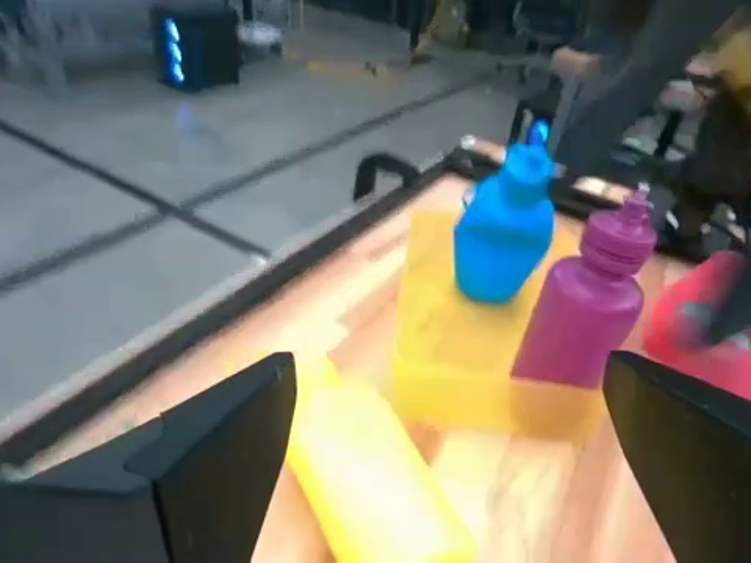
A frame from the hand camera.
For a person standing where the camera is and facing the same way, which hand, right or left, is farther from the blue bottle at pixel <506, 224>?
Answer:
left
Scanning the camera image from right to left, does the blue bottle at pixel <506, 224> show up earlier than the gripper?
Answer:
yes
